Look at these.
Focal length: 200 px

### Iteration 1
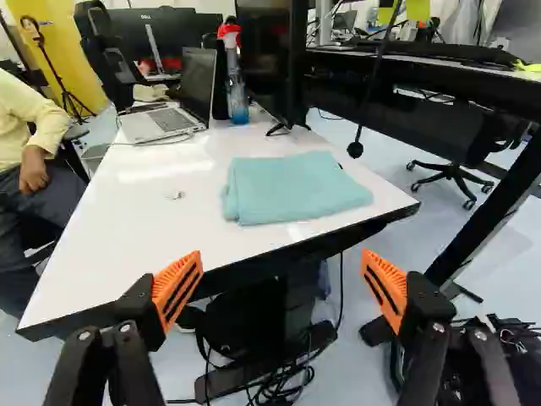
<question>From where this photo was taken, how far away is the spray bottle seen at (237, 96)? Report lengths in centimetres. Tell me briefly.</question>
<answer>Around 67.8 centimeters.</answer>
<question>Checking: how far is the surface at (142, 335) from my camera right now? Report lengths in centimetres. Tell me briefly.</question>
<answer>About 10.5 centimeters.</answer>
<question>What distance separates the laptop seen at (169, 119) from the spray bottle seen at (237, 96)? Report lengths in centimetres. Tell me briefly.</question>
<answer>approx 26.1 centimeters</answer>

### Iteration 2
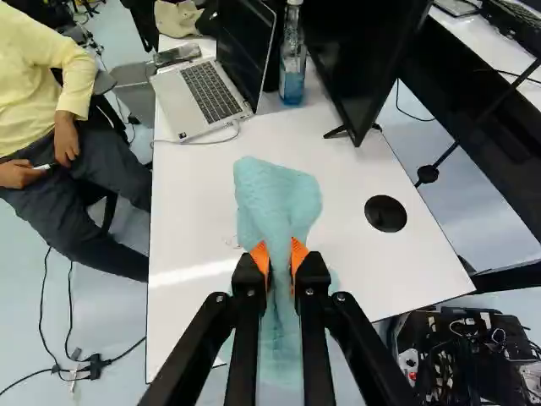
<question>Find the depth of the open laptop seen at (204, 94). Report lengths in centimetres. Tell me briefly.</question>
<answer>Maybe 59.9 centimeters.</answer>
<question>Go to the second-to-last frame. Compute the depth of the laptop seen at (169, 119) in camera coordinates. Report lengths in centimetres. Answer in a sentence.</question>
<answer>The depth is 72.0 centimeters.</answer>
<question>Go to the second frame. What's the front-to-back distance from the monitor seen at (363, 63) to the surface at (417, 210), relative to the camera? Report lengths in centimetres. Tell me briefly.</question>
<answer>6.3 centimeters behind.</answer>

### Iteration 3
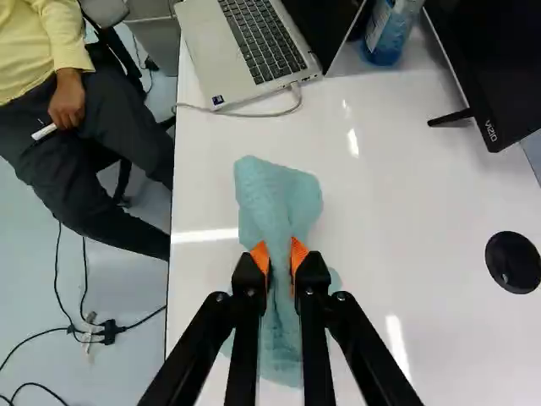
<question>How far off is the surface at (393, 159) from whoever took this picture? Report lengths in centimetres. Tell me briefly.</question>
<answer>About 33.2 centimeters from the camera.</answer>
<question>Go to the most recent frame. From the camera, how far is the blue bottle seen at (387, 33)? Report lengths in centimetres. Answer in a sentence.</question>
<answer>That's 33.7 centimeters.</answer>
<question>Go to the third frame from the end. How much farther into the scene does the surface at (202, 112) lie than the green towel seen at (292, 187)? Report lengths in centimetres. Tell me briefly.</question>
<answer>Around 29.8 centimeters, I think.</answer>
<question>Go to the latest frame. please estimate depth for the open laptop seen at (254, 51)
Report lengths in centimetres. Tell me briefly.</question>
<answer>38.9 centimeters, roughly.</answer>
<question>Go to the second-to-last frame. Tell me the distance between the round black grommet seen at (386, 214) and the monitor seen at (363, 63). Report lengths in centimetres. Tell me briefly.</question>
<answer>Straight line: 30.0 centimeters.</answer>
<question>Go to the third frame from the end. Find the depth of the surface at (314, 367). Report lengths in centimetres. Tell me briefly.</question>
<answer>Looks like 81.2 centimeters.</answer>
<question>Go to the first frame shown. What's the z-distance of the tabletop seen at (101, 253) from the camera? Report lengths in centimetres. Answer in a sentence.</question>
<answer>It's about 27.4 centimeters away.</answer>
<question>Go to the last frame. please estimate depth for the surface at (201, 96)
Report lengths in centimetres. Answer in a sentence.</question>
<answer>It's 36.8 centimeters away.</answer>
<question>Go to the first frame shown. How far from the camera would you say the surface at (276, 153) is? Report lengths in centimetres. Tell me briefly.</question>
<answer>53.7 centimeters, roughly.</answer>
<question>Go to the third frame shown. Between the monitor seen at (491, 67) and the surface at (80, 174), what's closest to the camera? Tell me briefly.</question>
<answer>The monitor seen at (491, 67), by the look of it.</answer>
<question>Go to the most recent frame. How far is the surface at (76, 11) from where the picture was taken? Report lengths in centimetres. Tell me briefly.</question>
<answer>54.4 centimeters from the camera.</answer>
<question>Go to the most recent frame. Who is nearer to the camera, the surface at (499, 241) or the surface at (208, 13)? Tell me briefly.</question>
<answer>The surface at (499, 241), I think.</answer>
